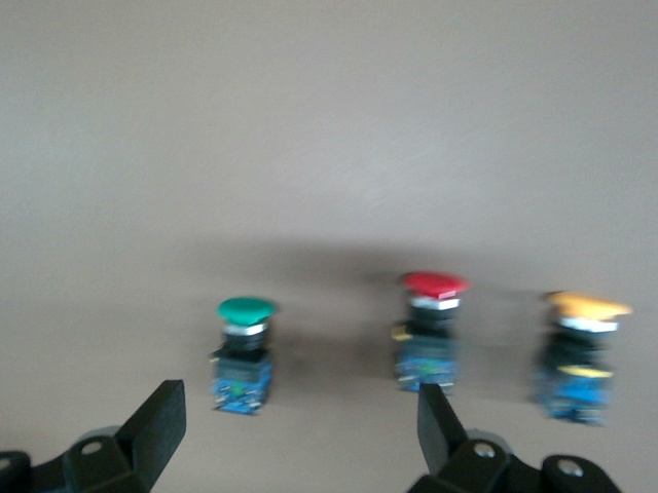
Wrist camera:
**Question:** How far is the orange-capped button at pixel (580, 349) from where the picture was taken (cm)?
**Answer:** Somewhere near 25.6 centimeters.

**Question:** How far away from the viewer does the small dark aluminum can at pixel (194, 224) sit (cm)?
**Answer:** There isn't a small dark aluminum can in this view.

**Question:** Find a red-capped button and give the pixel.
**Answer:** (432, 329)

